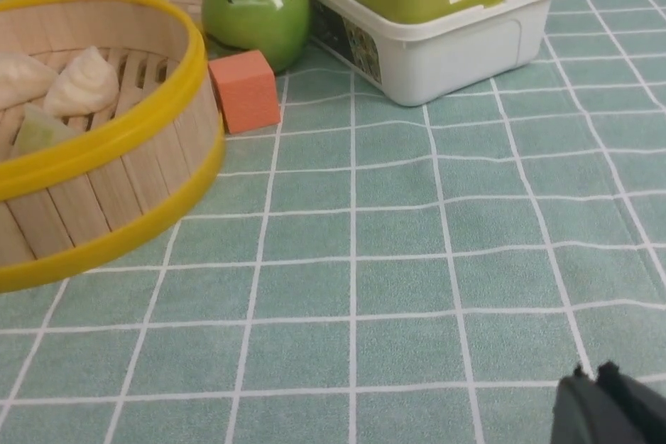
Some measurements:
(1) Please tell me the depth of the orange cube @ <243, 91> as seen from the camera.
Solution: I'd say 15.7 inches.
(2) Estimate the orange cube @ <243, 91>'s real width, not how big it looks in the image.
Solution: The orange cube @ <243, 91>: about 1.4 inches.
